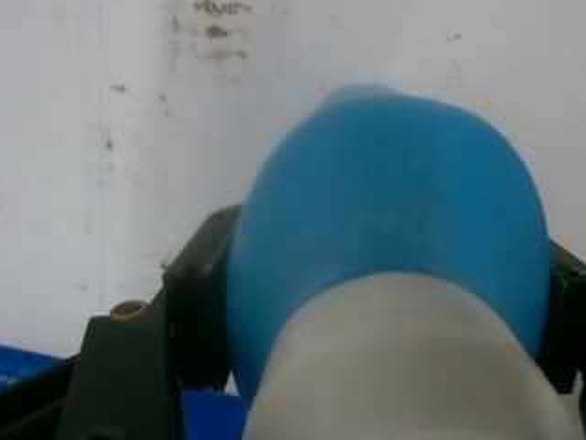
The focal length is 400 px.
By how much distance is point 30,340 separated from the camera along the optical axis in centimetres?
27.4

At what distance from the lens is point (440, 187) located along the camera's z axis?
6.9 cm

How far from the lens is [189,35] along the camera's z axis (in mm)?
203

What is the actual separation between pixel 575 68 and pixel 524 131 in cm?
3.6

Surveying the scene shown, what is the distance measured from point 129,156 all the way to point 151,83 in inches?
1.67

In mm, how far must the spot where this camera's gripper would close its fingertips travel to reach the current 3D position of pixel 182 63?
150

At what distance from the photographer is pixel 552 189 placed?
7.98 inches

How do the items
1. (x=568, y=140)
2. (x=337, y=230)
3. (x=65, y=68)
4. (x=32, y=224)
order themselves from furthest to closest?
(x=32, y=224) > (x=65, y=68) > (x=568, y=140) > (x=337, y=230)

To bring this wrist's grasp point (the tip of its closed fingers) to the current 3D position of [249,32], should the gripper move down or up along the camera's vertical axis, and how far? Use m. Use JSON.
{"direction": "up", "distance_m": 0.100}

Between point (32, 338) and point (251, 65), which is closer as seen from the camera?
point (251, 65)

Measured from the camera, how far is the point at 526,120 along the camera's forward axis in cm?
19.4

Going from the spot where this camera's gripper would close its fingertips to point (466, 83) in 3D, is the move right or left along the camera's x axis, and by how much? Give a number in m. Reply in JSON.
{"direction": "right", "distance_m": 0.068}

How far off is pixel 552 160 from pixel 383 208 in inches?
7.09

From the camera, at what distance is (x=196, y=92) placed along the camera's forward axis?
211 millimetres

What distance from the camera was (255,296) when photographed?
7.4cm

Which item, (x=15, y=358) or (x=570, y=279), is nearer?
(x=570, y=279)

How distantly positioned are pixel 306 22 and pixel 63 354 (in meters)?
0.258

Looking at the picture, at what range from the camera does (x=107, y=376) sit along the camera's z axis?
0.059 m

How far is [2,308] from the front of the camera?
26.9cm

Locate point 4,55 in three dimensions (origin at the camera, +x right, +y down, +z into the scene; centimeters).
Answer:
(-15.1, -8.6, 21.8)

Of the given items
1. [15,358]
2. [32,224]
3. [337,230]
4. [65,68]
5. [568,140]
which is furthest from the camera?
[15,358]

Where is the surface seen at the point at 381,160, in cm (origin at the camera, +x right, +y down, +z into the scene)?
(1.6, -1.1, 7.1)

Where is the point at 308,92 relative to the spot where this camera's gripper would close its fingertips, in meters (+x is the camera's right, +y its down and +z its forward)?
(-0.010, -0.072, 0.092)

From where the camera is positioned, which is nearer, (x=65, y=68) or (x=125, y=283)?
(x=65, y=68)

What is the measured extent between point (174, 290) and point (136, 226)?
0.177 metres

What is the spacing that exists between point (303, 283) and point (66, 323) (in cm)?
25.3

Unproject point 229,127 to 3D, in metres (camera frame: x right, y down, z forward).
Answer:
(-0.033, -0.049, 0.214)
